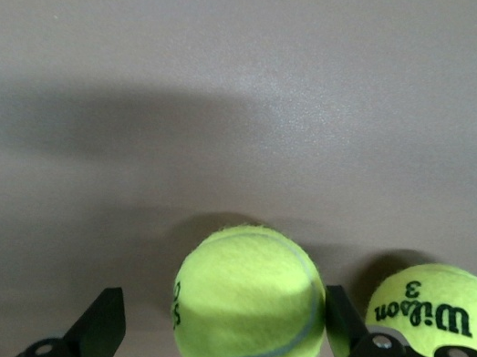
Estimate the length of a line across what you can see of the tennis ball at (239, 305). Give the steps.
True size ≈ 6.3 cm
Endpoints: (171, 305), (325, 305)
Size in pixels = 325 - 171 = 154 px
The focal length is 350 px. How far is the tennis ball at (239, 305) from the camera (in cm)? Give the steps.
Depth = focal length · true size / size in pixels = 350 · 6.3 / 154 = 14.3 cm
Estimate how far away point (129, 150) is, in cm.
17.4
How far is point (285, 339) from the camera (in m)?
0.13
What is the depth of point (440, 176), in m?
0.19
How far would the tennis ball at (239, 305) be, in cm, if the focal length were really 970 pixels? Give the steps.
Depth = focal length · true size / size in pixels = 970 · 6.3 / 154 = 39.7 cm
